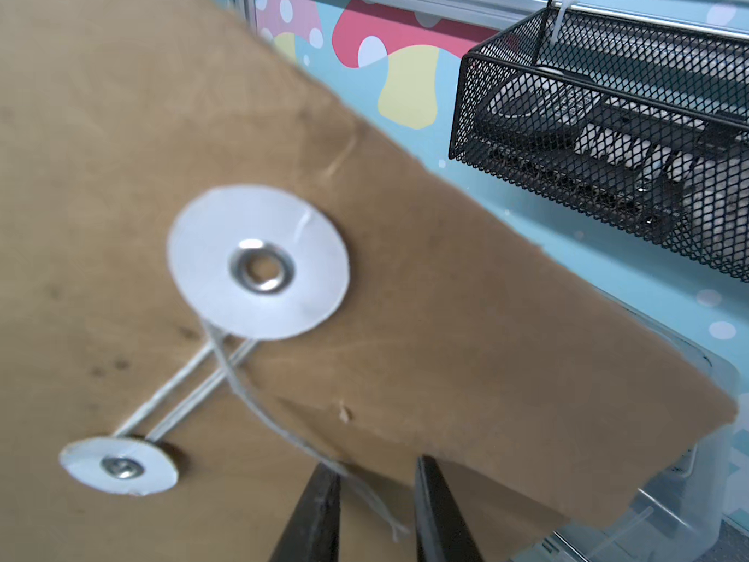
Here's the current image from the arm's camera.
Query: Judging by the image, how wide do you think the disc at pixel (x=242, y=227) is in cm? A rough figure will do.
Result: 3
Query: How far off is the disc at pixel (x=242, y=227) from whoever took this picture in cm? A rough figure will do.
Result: 6
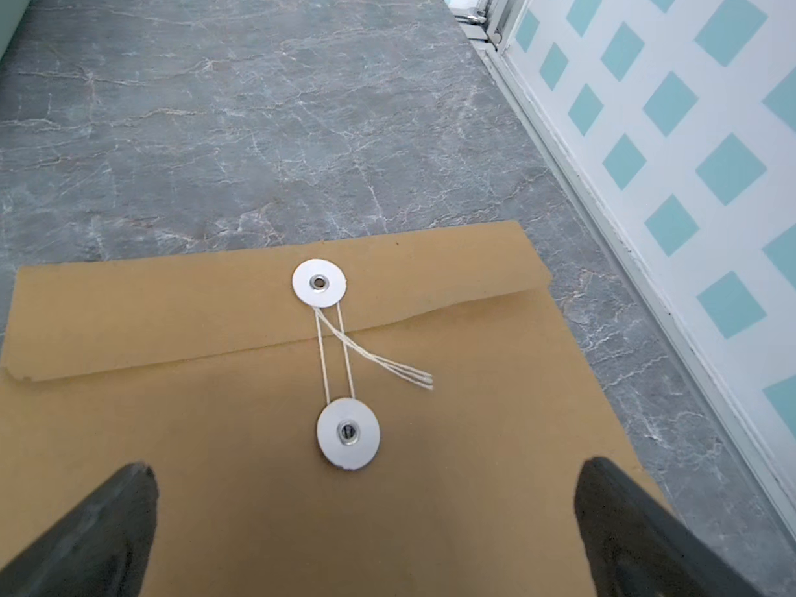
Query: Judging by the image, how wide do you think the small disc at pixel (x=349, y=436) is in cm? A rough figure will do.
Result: 2
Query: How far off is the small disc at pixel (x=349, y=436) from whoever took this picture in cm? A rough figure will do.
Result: 17
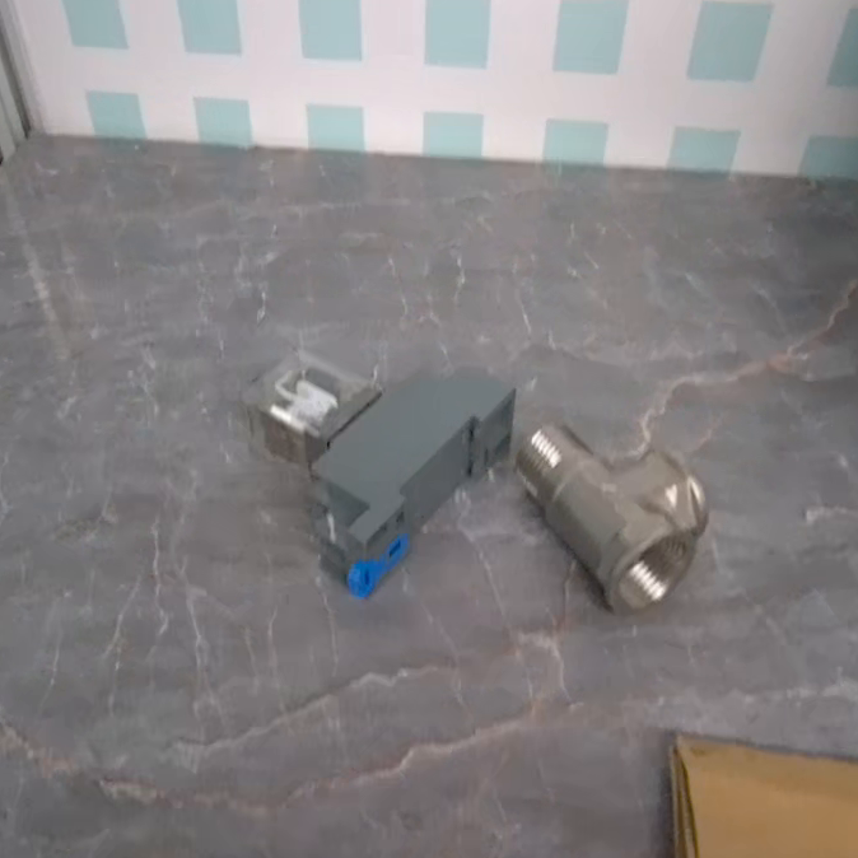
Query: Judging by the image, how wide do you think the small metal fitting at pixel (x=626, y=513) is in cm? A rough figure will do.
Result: 4
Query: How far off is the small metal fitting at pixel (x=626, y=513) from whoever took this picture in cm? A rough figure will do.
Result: 22
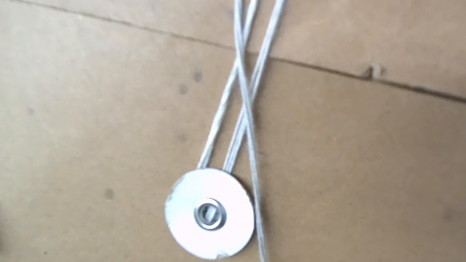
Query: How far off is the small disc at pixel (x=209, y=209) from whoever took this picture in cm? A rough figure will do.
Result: 9
